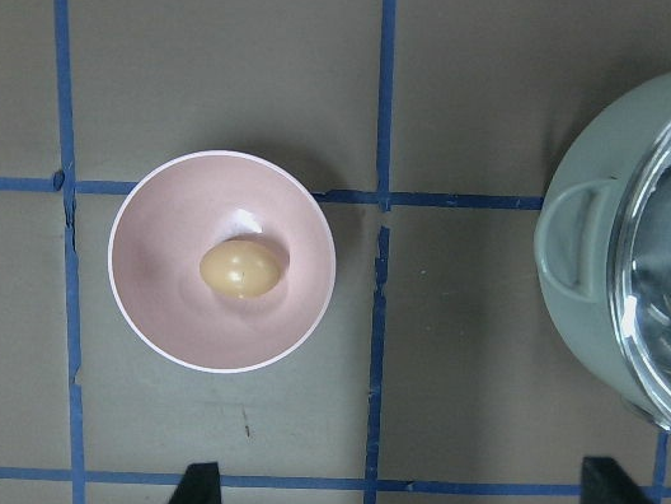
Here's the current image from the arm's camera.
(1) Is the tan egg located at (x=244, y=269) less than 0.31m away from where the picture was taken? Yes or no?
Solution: No.
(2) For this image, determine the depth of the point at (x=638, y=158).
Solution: 0.319m.
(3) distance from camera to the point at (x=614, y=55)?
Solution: 0.434m.
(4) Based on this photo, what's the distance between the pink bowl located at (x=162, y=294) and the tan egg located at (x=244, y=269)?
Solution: 0.067m.
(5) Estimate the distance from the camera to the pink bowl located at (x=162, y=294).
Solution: 0.434m.
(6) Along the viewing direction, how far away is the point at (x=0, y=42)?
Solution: 0.437m.
